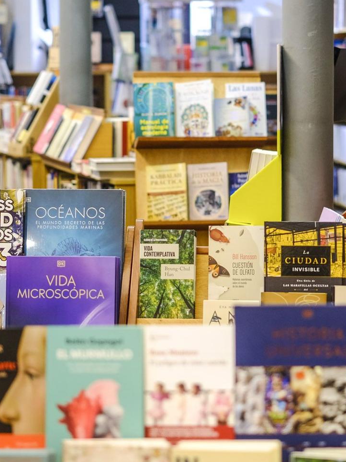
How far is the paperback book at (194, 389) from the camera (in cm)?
205.1
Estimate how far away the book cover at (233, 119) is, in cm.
582.4
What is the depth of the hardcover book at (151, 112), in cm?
578.9
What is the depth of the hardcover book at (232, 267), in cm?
324.8
